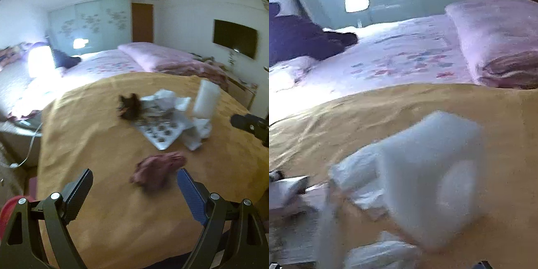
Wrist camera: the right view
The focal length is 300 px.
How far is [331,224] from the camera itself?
0.216 metres

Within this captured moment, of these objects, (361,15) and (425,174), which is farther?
(361,15)

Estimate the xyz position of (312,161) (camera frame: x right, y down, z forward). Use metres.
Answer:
(-0.103, 0.029, 0.331)

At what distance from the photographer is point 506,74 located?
2.423ft

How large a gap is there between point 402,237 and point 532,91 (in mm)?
309

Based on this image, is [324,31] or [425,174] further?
[324,31]

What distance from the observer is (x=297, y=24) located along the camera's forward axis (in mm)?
1570

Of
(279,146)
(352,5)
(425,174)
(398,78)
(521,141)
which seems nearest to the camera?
(425,174)

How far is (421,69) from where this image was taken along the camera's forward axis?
3.410 feet

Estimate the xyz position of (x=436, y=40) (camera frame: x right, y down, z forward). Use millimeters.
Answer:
(165, -466, 1426)

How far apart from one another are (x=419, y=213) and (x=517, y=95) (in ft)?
0.938

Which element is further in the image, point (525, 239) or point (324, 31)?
point (324, 31)

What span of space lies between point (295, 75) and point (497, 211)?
1.221 m

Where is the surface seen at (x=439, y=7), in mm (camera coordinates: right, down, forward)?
(451, -1557, 3427)

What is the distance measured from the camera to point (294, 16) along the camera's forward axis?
160.7 centimetres

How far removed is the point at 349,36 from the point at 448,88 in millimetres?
1561

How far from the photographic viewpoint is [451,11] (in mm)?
1885

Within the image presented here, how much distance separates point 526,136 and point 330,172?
211mm

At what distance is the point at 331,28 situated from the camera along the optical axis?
11.709ft

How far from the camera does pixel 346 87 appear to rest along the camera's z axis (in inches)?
40.46

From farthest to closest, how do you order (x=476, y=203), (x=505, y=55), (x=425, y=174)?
(x=505, y=55), (x=476, y=203), (x=425, y=174)

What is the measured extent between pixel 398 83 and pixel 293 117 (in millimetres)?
526

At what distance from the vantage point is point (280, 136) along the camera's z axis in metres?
0.410
